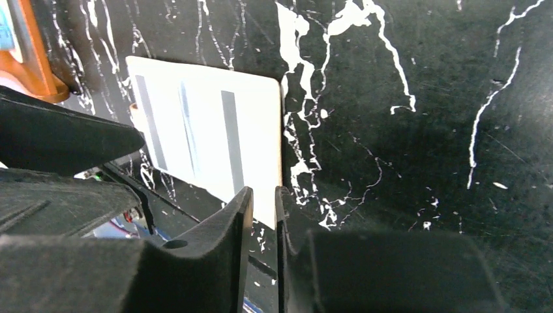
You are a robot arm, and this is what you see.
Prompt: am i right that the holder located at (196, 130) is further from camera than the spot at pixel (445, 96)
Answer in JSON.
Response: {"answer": true}

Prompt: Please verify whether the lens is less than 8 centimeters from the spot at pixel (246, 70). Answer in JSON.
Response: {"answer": false}

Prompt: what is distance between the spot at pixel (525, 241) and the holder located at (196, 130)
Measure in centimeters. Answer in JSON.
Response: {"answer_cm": 19.7}

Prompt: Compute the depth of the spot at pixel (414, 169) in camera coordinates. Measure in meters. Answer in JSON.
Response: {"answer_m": 0.127}

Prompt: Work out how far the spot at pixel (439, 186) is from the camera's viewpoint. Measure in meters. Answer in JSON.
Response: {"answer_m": 0.123}

